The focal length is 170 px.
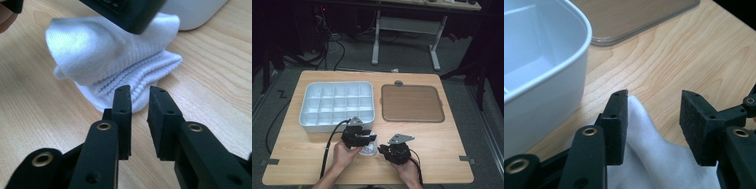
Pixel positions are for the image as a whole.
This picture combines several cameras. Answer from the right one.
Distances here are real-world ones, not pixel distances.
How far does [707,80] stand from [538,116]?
8.33 inches

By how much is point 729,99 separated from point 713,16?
0.688 ft

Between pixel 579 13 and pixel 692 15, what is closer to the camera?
pixel 579 13

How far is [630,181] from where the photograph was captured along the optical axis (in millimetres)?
132

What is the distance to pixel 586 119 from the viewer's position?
16.0 cm

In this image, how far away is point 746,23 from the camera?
413 millimetres

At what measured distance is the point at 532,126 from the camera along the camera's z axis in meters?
0.108

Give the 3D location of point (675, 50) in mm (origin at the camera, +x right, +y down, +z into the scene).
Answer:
(69, -65, 251)

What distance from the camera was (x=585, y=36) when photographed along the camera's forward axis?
0.356ft

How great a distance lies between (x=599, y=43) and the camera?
216 millimetres

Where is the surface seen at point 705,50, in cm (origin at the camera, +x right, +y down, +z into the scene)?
(12.5, -7.2, 27.2)

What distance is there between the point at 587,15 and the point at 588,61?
0.276 feet

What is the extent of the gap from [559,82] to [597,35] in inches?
5.71

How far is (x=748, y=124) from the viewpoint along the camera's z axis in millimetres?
209

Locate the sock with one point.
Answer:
(656, 165)

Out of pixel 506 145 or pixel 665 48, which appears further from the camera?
pixel 665 48

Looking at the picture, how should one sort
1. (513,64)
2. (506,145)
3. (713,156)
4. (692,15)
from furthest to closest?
(692,15), (513,64), (506,145), (713,156)

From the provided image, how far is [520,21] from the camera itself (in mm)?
137
